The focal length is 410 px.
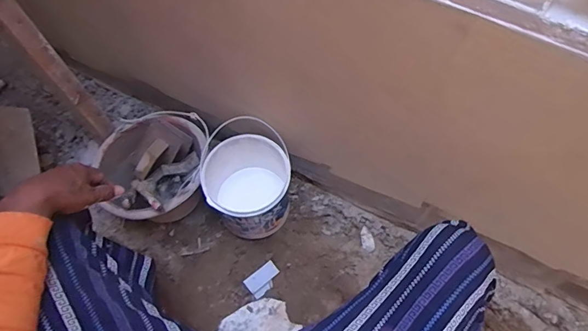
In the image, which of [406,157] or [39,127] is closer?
[406,157]

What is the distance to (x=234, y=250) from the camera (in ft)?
3.335

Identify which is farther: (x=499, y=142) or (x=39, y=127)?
(x=39, y=127)

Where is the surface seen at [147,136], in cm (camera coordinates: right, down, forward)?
(-33.4, -6.5, 92.6)

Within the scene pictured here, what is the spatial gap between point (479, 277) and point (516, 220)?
1.155 ft

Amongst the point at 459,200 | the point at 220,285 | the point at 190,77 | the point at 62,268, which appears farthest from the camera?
the point at 190,77

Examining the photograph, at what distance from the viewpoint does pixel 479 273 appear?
0.557 metres

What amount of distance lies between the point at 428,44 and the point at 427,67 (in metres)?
0.045

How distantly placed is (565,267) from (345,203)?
1.569 feet

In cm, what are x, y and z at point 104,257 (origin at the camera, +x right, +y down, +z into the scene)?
(-27.7, 13.4, 59.6)

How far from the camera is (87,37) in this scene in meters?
0.995

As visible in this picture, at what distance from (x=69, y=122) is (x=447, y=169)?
38.29 inches

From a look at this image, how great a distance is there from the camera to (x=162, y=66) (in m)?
1.078

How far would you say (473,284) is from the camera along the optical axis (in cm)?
54.8

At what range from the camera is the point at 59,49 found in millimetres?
1006

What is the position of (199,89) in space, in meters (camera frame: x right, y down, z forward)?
(-0.263, -0.213, 1.137)

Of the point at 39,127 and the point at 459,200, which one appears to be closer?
the point at 459,200

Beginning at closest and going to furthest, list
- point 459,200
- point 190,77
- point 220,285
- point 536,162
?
point 536,162 < point 459,200 < point 220,285 < point 190,77

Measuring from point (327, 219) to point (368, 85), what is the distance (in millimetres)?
349

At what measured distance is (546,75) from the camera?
75.9cm

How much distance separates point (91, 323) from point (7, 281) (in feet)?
0.364

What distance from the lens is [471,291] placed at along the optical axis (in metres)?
0.546

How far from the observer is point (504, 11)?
0.458m
